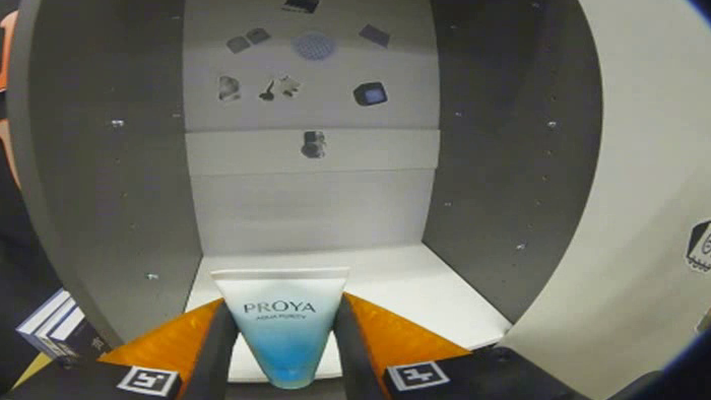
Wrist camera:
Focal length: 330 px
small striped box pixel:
[61, 326]
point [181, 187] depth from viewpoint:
368 millimetres
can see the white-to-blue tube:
Yes
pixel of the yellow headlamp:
Not in this picture
